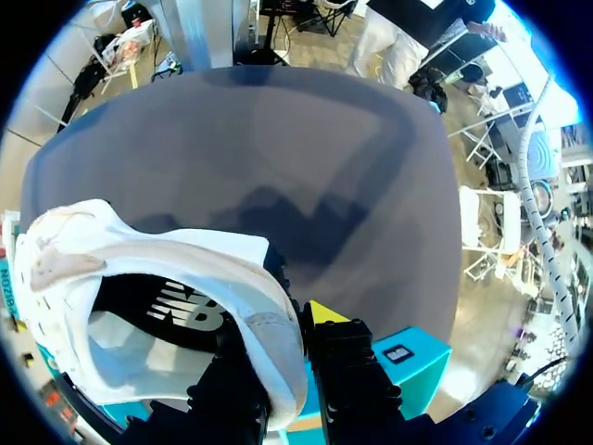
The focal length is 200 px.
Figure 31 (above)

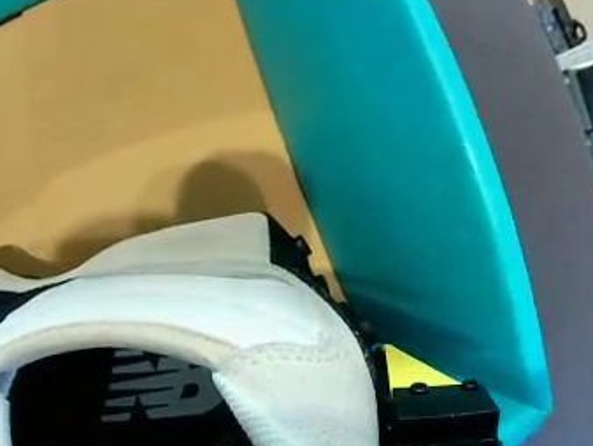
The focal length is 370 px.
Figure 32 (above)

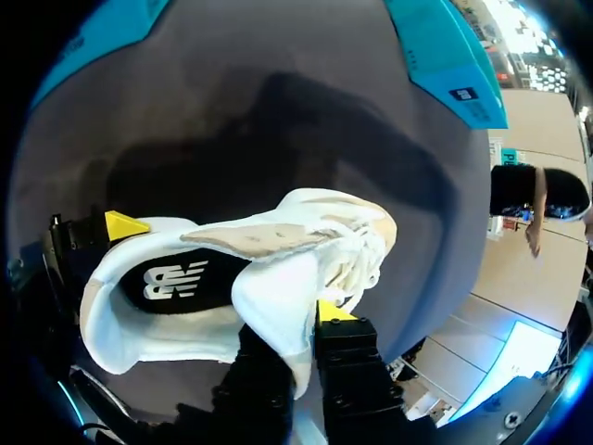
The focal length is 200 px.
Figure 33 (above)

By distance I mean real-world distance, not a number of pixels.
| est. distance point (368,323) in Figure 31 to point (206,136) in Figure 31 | 49.2 cm |
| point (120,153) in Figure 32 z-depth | 18.6 cm |
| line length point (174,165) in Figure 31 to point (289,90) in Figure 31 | 27.2 cm |
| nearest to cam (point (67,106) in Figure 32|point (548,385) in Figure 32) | point (548,385) in Figure 32 |
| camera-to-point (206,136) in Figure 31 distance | 30.4 cm |
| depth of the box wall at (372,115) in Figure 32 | 11.8 cm |
